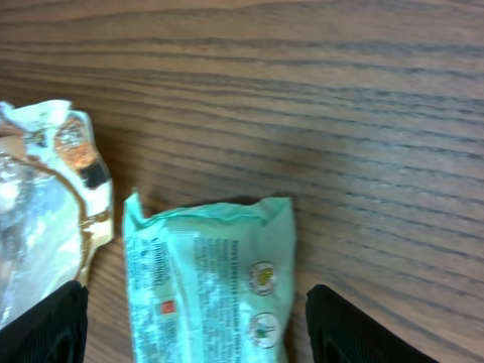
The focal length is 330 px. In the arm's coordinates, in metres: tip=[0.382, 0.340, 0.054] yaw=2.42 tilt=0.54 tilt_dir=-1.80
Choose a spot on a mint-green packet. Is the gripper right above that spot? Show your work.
Mint-green packet: at (210, 252)
Spot straight below the gripper: (226, 276)
Gap right in the picture ≈ -0.007 m
Gap up in the picture ≈ 0.009 m
Picture right, in the arm's axes = (cos(yaw), sin(yaw)) = (cos(2.42), sin(2.42)) = (-0.751, 0.661)
Picture up, in the arm's axes = (-sin(yaw), cos(yaw)) = (-0.661, -0.751)
Move = gap right · picture right + gap up · picture up = -0.007 · (-0.751, 0.661) + 0.009 · (-0.661, -0.751) = (-0.001, -0.011) m
Goal = tip + move = (0.382, 0.340) + (-0.001, -0.011) = (0.381, 0.329) m
Distance to move = √((-0.001)² + (-0.011)²) = 0.011 m
Lined up (within 0.02 m)? 0.011 < 0.02, so yes
